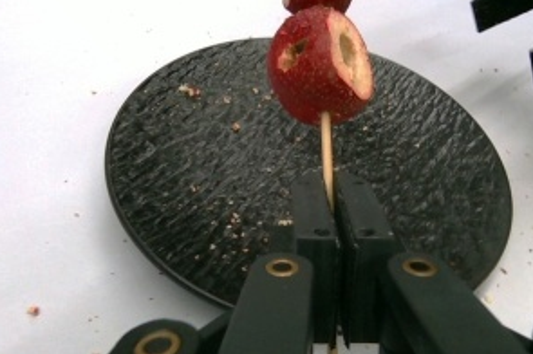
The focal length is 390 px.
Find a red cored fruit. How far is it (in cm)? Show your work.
Position in the image: (317, 60)
Edges: (300, 11), (337, 123)
Size in pixels = sqrt((337 - 300)**2 + (123 - 11)**2) = 118 px
Actual size ~ 2.6 cm
Depth = focal length * actual size / size in pixels = 390 * 2.6 / 118 = 8.6 cm
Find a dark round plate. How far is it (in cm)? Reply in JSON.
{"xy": [212, 150], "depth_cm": 21.1}
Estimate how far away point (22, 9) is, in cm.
30.4
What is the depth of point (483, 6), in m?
0.265
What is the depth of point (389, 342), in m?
0.073
